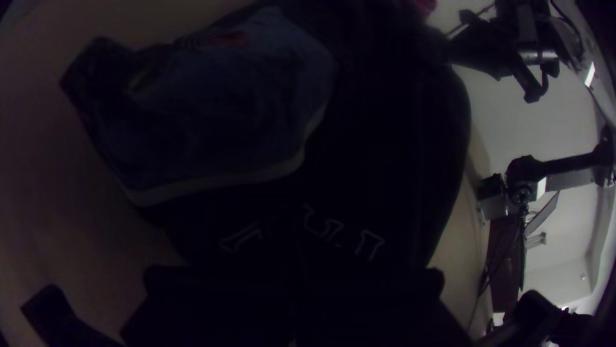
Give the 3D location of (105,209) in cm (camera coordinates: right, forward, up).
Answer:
(-9.6, 8.3, -1.6)

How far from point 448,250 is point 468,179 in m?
0.17

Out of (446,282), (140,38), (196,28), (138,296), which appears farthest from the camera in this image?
(446,282)

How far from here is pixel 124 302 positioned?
2.93 inches

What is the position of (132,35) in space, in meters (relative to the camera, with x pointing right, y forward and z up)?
(-0.119, 0.106, 0.106)

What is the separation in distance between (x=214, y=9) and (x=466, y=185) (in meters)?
0.42

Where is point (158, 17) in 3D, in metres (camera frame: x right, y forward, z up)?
(-0.108, 0.118, 0.130)

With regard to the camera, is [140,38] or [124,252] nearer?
[124,252]

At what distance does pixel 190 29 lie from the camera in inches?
5.03

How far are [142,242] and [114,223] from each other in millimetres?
19

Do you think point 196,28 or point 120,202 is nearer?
point 120,202

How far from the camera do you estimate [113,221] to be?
0.274 ft

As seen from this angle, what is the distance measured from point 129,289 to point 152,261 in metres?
0.02

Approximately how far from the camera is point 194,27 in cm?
13.0

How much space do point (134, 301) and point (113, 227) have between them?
3.9cm

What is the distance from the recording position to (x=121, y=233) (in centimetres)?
8.5

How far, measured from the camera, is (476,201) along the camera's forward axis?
301 mm

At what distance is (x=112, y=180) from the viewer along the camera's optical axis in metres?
0.09

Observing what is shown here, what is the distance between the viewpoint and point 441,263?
0.654ft

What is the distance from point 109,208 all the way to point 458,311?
15.60 inches

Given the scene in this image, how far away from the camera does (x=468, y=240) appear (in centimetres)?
25.0

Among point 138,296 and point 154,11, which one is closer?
point 138,296

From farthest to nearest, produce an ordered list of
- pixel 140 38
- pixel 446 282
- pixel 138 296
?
pixel 446 282 → pixel 140 38 → pixel 138 296
